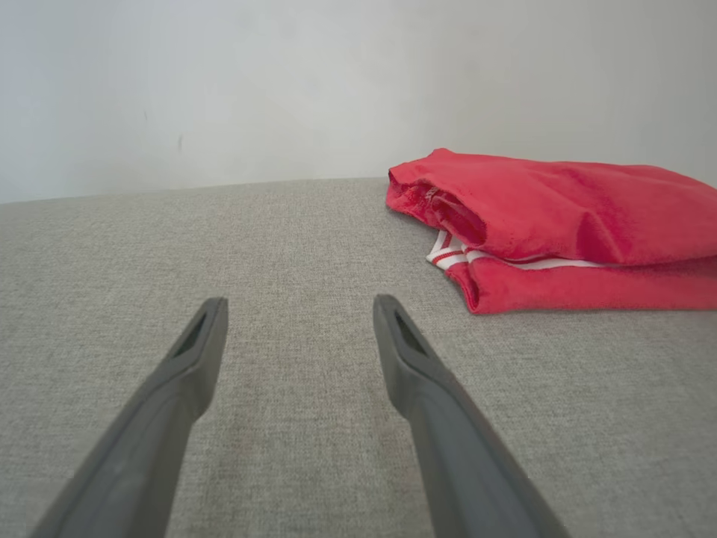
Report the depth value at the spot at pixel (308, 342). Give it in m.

0.155 m

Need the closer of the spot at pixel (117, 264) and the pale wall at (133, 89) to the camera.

the spot at pixel (117, 264)

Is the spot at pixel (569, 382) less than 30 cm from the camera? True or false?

true

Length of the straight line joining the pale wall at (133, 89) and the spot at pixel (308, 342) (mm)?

420 mm

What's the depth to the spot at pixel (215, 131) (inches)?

17.3 in

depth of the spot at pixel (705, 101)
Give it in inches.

19.6 in

